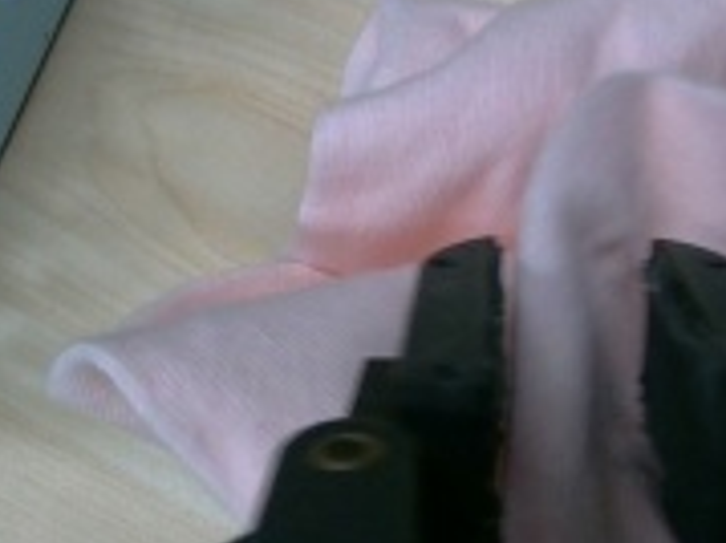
(1) How far is pixel <423, 30> away from pixel <561, 26>, in metres?
Solution: ~0.031 m
(2) Is the gap between the camera and pixel <6, 204> smaller than 0.3 m? True or false?
Solution: True.
(3) I want the one farther from the camera, pixel <208, 508> or pixel <480, 168>.
Solution: Pixel <208, 508> is further.
(4) How far into the scene is pixel <34, 139>, counting from the camera, in metres?
Solution: Around 0.195 m.
(5) hey which is further back, pixel <423, 30> or pixel <561, 26>
Solution: The farther one is pixel <423, 30>.
(6) how about pixel <79, 208>, is it farther than 0.32 m from the camera
True or false?
Solution: False.
(7) From pixel <34, 139>, how far is pixel <208, 508>, in metres?
Solution: About 0.085 m apart.
